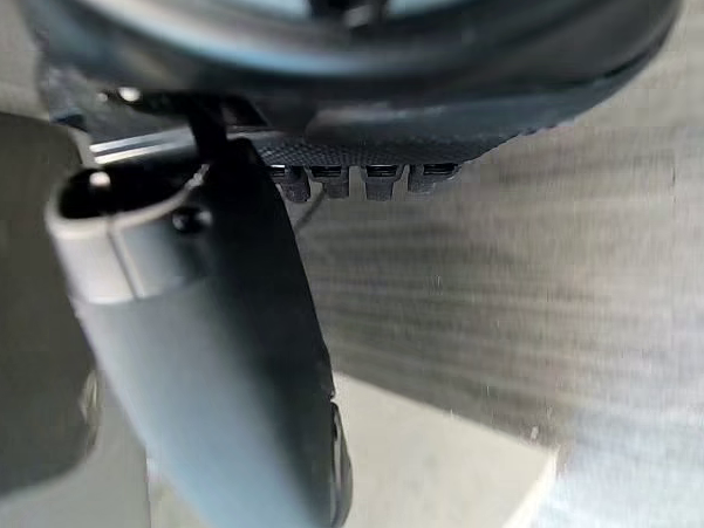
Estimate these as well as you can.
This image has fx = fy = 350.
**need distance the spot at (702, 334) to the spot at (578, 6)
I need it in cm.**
Approx. 63.3 cm

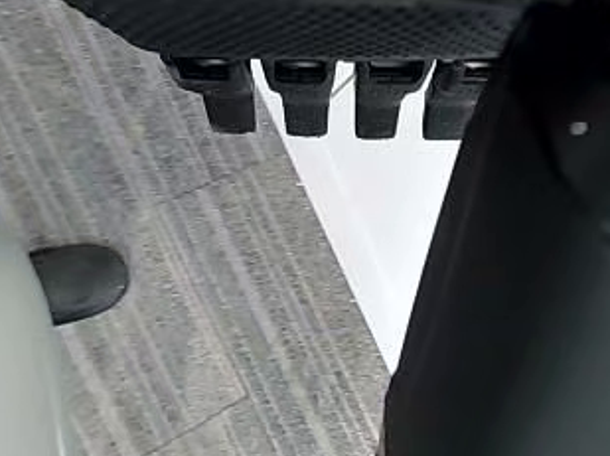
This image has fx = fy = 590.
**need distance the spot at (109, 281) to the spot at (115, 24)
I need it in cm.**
Approx. 53.6 cm

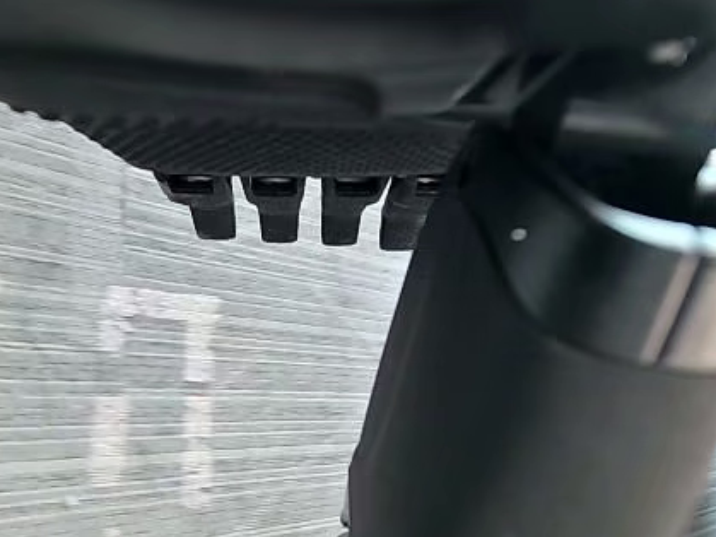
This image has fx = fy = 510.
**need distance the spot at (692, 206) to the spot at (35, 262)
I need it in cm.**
Approx. 70.9 cm

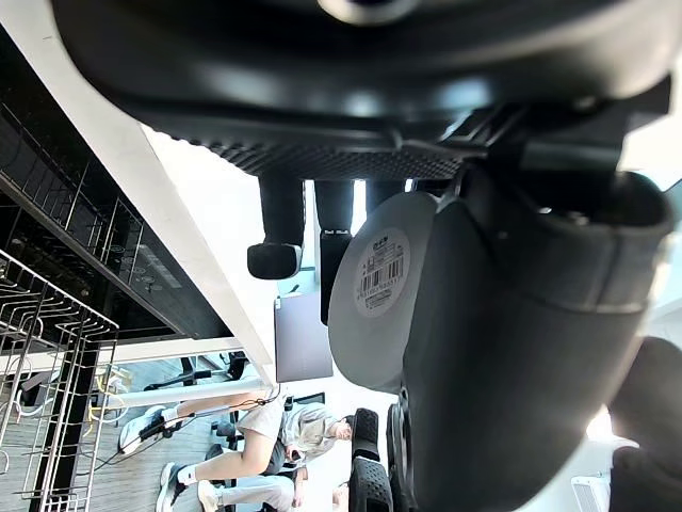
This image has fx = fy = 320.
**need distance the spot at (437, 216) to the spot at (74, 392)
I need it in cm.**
Approx. 72.6 cm

